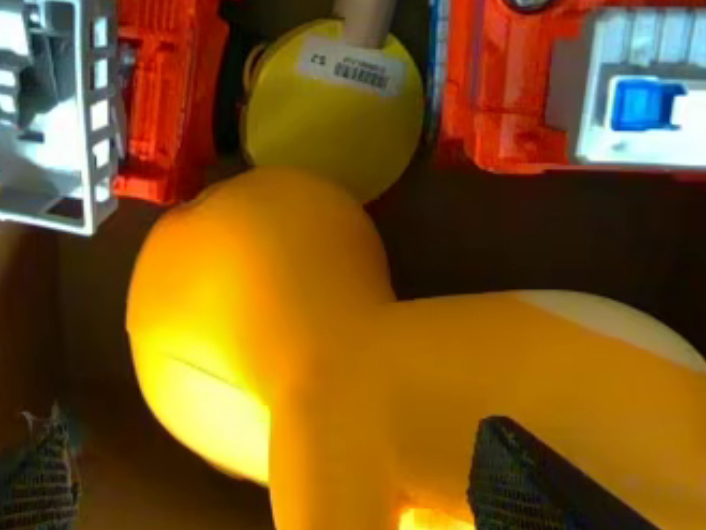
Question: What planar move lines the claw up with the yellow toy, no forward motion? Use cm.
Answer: right by 0.8 centimeters, up by 0.3 centimeters

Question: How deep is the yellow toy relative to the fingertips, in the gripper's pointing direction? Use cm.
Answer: 1.1 centimeters

